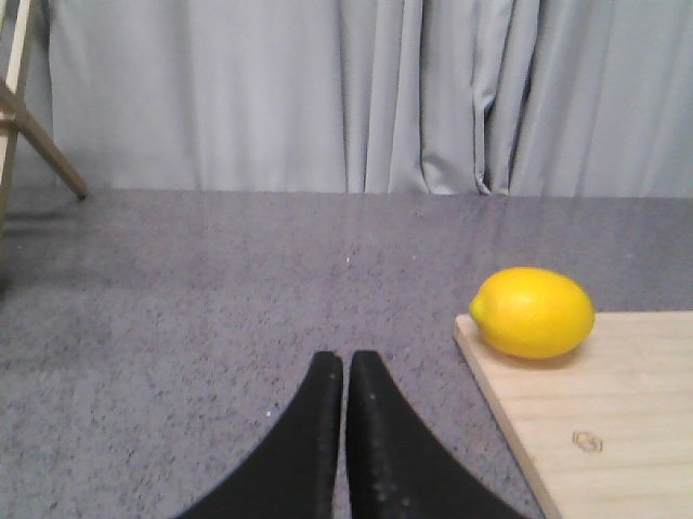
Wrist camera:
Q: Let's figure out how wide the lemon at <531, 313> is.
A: About 8.4 centimeters.
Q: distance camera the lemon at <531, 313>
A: About 36.0 centimeters.
